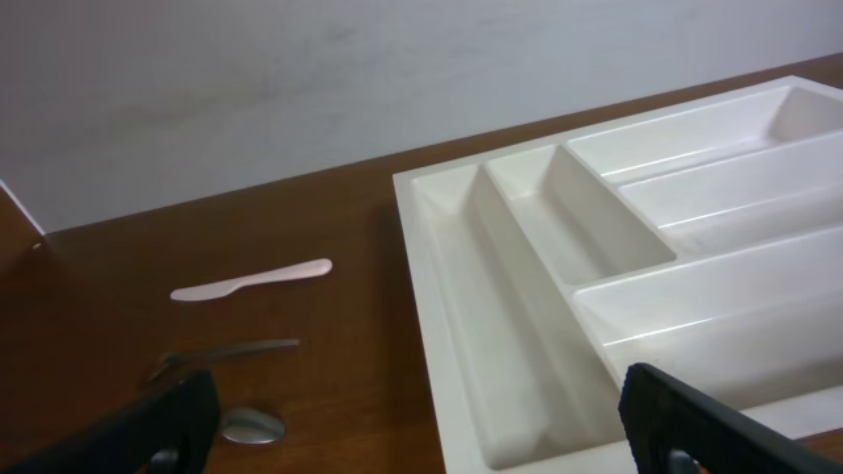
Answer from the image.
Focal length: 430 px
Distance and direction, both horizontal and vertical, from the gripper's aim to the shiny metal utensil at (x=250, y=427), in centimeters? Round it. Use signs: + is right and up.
[-11, -16]
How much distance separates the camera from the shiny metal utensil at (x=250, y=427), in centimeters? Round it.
28
